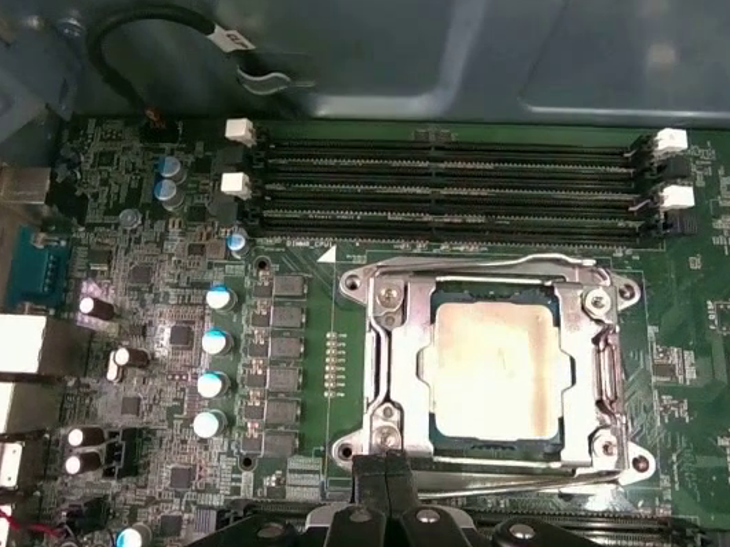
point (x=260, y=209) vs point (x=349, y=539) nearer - point (x=349, y=539)
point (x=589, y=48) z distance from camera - 16.3 centimeters
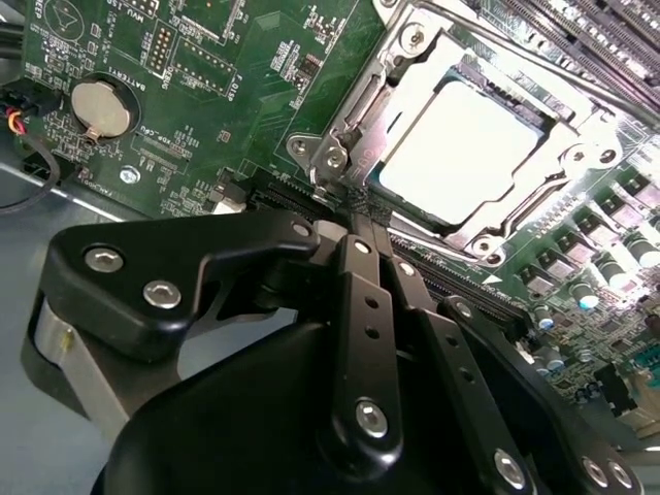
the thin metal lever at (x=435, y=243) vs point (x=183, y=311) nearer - point (x=183, y=311)
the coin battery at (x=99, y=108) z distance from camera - 14.0 centimeters
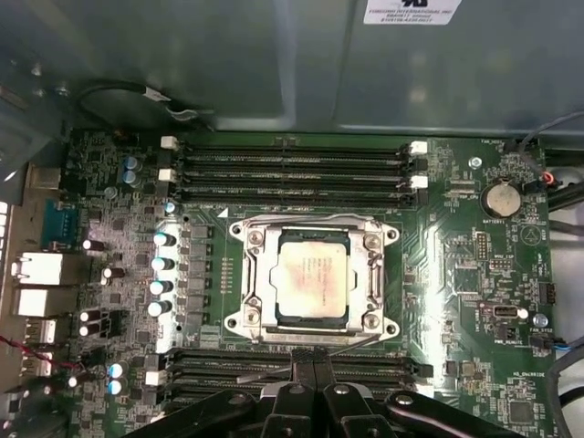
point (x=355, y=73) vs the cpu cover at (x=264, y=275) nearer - point (x=355, y=73)
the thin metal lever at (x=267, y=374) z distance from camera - 20.8 centimeters
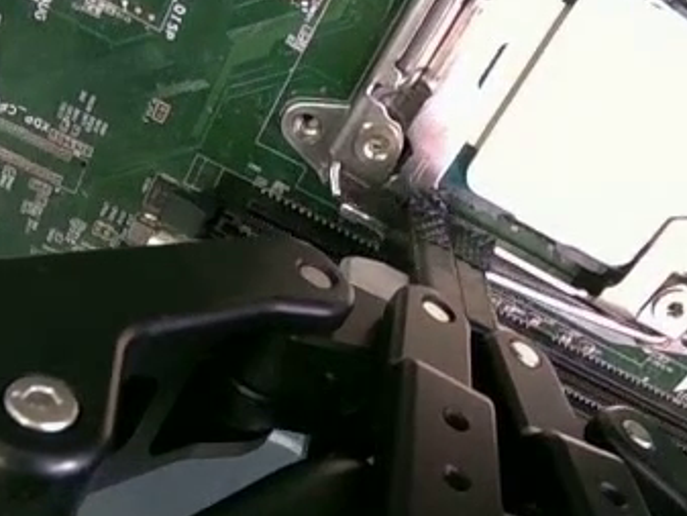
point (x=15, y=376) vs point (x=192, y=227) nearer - point (x=15, y=376)
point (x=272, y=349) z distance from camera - 10.6 centimeters
